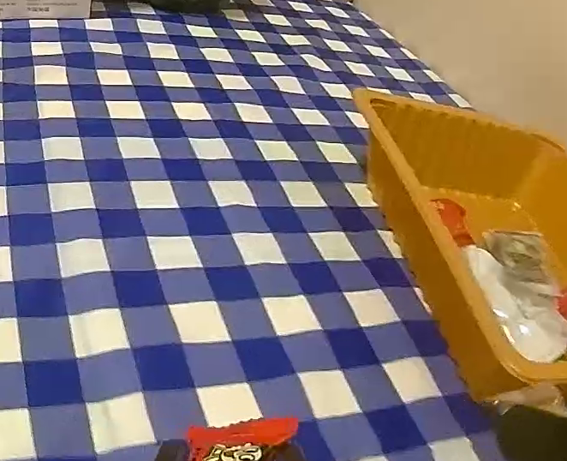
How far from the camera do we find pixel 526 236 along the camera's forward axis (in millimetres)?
465

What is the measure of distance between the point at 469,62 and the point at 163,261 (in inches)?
19.24

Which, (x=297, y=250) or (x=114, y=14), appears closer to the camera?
(x=297, y=250)

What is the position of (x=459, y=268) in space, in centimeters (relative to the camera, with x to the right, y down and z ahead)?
(9.4, 1.9, 33.3)

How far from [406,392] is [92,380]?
6.60 inches

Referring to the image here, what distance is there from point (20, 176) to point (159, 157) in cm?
10.1

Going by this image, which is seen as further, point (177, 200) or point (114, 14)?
point (114, 14)

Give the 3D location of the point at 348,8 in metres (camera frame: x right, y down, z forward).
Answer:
(0.092, -0.308, 0.847)

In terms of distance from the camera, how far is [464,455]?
316mm

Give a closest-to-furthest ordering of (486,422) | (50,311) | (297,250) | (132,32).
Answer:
(50,311), (486,422), (297,250), (132,32)

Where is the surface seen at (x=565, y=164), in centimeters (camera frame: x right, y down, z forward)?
(24.3, -6.1, 51.4)

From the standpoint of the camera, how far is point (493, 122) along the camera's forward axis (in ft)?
1.689

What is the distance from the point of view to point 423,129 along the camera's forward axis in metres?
0.495

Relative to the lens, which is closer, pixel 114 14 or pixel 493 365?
pixel 493 365

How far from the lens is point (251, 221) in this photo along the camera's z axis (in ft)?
1.379

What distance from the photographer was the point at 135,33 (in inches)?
23.58

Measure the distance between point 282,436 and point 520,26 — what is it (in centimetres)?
61.4

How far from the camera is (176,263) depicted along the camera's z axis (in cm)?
36.8

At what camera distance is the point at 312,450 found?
293 mm

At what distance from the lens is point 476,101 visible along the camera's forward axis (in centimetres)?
69.8

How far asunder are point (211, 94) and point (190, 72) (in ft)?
0.133

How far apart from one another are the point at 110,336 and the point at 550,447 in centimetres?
22.0

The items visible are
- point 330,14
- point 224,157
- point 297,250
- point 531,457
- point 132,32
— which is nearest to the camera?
point 531,457
